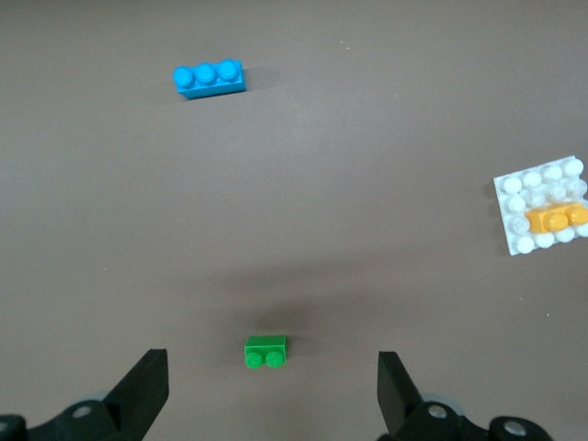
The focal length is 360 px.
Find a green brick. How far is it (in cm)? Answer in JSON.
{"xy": [266, 352], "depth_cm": 54.5}
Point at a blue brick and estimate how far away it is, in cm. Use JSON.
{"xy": [209, 79], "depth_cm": 49.5}
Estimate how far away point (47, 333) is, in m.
0.586
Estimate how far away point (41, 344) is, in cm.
58.8
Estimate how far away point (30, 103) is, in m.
0.545
